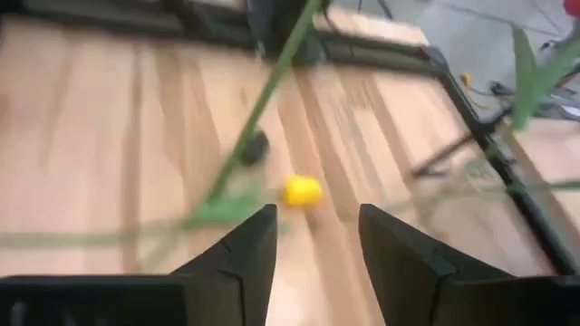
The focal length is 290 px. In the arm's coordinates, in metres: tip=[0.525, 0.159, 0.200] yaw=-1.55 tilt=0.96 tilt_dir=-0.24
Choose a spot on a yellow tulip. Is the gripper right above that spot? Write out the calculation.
Yellow tulip: pixel (302, 189)
Going straight down, the gripper lands at: (225, 294)
Gap right in the image ~ 0.069 m
Gap up in the image ~ 0.110 m
Image right, in the arm's axes = (cos(yaw), sin(yaw)) = (cos(-1.55), sin(-1.55)) = (0.021, -1.000)
Image up, in the arm's axes = (-sin(yaw), cos(yaw)) = (1.000, 0.021)
Move = gap right * image right + gap up * image up = 0.069 * (0.021, -1.000) + 0.110 * (1.000, 0.021) = (0.111, -0.067) m
Goal = tip + move = (0.525, 0.159) + (0.111, -0.067) = (0.636, 0.092) m
Length of the move = sqrt(0.111**2 + (-0.067)**2) = 0.130 m
Lined up (within 0.02 m)? 0.130 >= 0.02, so no
